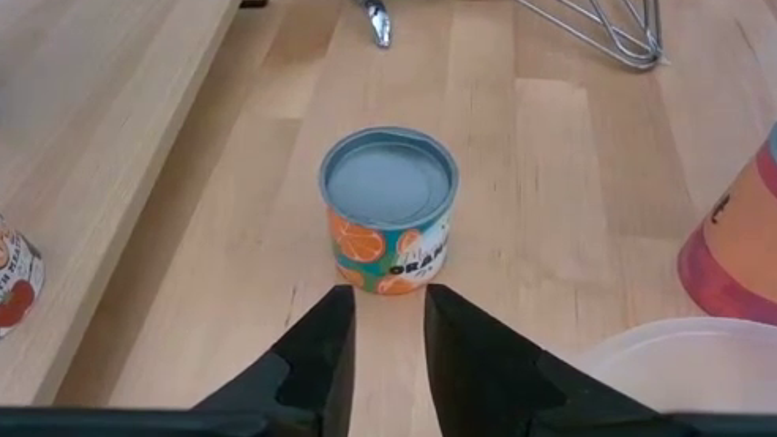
Quick one: is the orange-label can at (x=389, y=210) under 1in wide? Write 1 for yes and 0 for no. -> 0
From end to end, how long is the orange-label can at (x=389, y=210)? -> 3.2in
